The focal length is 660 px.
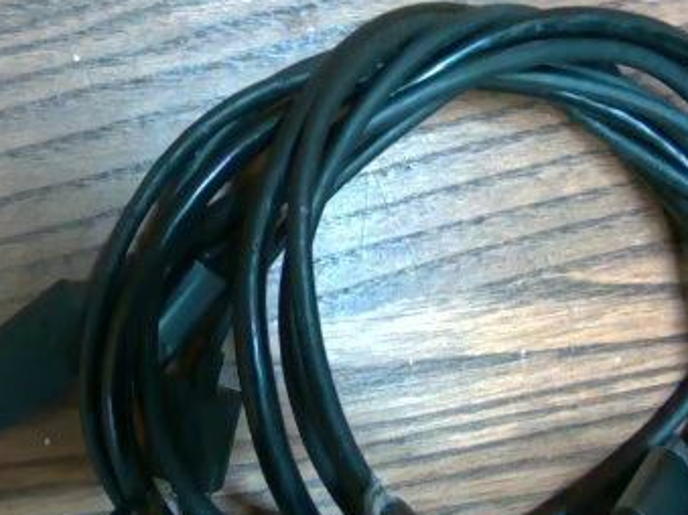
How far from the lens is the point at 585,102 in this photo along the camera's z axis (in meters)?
0.134

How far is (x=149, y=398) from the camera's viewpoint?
106 millimetres

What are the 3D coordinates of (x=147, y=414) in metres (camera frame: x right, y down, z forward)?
(-0.033, 0.026, 0.107)

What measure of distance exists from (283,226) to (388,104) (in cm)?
2.8

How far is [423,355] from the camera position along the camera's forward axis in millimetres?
134

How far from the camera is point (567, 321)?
14.2 cm

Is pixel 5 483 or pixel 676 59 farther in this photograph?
pixel 676 59

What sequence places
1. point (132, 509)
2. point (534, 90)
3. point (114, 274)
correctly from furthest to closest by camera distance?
point (534, 90) → point (114, 274) → point (132, 509)

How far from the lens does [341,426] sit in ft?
0.349

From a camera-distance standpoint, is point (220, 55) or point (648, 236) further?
point (648, 236)

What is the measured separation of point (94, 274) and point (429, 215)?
0.066 meters

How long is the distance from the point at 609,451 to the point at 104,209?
11.5 centimetres

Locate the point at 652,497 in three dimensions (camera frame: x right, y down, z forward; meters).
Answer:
(0.059, 0.047, 0.131)

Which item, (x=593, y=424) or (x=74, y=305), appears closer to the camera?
(x=74, y=305)

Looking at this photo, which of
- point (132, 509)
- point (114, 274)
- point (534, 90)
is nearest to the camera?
point (132, 509)

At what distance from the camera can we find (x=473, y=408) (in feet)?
0.446

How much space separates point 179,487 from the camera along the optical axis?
0.107m

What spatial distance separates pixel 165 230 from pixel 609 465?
0.342ft

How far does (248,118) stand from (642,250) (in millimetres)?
89

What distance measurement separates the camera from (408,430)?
132 millimetres

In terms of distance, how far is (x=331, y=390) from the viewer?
0.107 m

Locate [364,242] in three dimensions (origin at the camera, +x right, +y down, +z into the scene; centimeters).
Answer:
(0.4, -0.3, 13.1)
